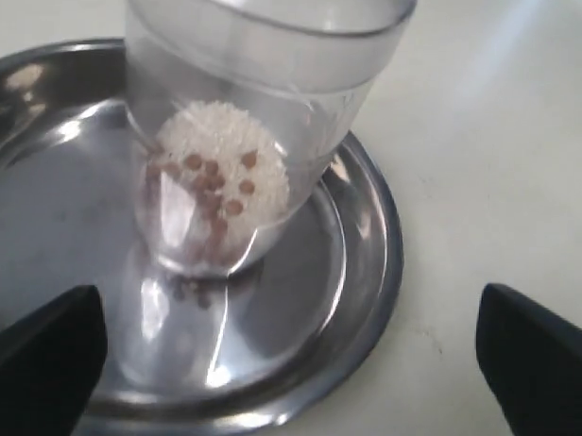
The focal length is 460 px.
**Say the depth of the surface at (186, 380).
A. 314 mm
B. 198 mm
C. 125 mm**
B. 198 mm

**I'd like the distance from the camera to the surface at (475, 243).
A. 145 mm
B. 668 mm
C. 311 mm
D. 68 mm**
C. 311 mm

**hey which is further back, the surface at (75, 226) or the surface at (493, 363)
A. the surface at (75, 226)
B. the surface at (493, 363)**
A. the surface at (75, 226)

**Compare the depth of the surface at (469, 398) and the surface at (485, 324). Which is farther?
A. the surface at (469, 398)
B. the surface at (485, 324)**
A. the surface at (469, 398)

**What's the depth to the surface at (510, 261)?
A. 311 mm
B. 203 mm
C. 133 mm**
A. 311 mm

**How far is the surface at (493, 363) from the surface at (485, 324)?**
9 mm.

